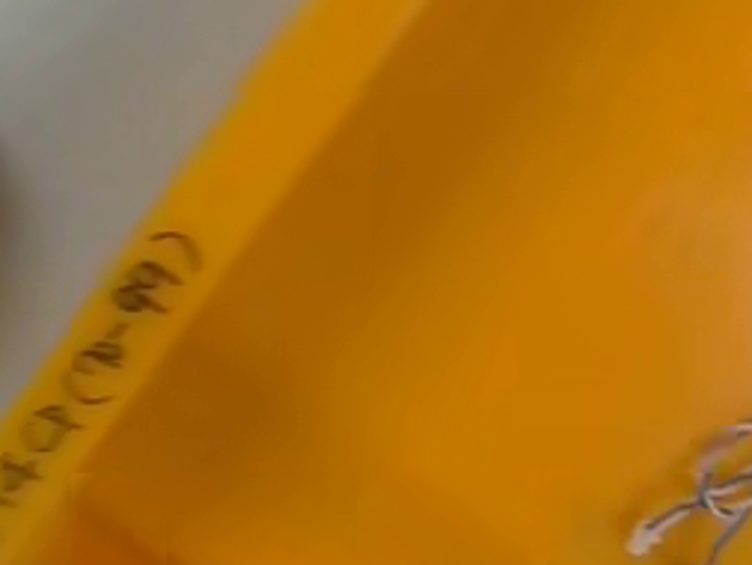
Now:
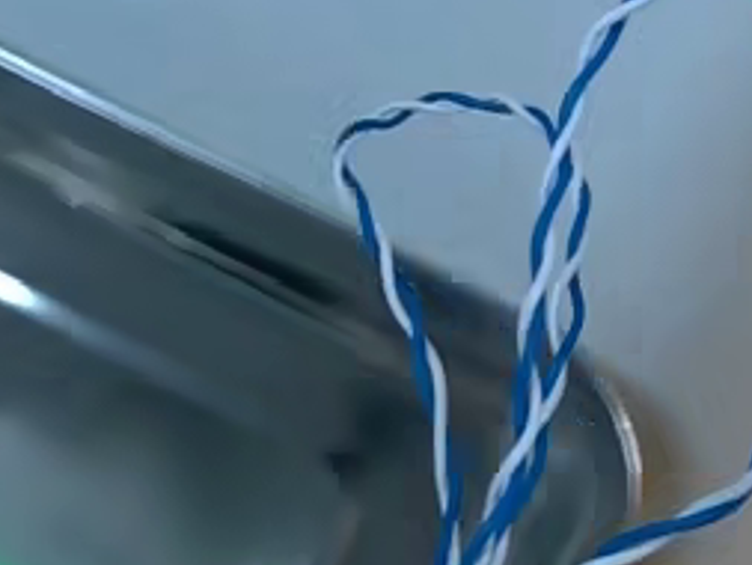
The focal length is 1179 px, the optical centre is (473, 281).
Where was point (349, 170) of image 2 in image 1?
out of view
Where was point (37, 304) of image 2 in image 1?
out of view
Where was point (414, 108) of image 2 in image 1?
out of view
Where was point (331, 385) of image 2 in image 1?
out of view
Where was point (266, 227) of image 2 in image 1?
out of view
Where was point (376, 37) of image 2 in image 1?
out of view
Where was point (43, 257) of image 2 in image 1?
out of view
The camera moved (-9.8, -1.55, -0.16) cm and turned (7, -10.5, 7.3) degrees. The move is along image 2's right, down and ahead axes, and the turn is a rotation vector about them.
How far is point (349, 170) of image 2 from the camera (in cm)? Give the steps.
Same point in image 1: out of view, so can't triangulate
Depth by eye: about 26.8 cm
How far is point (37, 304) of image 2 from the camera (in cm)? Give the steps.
Same point in image 1: out of view, so can't triangulate
Depth by eye: about 27.4 cm
